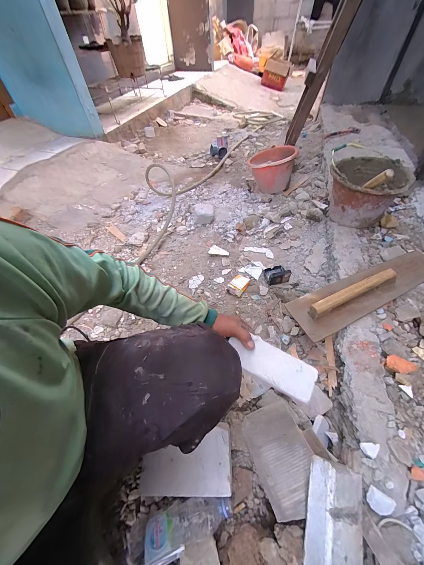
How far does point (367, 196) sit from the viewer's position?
2.613 ft

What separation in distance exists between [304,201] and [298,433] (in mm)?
1114

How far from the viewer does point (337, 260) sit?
2.804ft

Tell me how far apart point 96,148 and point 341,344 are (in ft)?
6.90

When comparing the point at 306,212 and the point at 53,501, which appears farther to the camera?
the point at 306,212

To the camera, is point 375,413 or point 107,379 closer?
point 107,379

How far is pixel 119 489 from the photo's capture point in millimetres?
533

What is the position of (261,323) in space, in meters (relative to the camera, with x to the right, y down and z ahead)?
(0.186, 0.153, 0.799)

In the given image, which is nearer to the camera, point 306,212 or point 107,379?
point 107,379

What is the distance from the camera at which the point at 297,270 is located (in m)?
0.96

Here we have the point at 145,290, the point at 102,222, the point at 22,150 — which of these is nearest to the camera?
the point at 145,290

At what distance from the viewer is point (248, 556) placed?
0.40 m

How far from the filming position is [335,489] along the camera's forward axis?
0.38m

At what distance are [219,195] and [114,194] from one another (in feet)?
2.49

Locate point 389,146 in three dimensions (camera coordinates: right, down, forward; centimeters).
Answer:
(119.5, -91.3, 144.5)

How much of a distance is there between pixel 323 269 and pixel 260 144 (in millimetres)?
1672

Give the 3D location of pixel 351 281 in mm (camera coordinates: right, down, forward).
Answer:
(473, -2, 723)

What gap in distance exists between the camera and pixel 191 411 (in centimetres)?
26.2

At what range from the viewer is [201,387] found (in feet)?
0.86

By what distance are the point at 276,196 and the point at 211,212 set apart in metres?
0.48

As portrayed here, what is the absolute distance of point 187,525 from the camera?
437 millimetres

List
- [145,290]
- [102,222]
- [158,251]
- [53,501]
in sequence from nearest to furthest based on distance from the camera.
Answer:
[53,501]
[145,290]
[158,251]
[102,222]

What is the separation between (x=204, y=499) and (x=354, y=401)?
419 mm
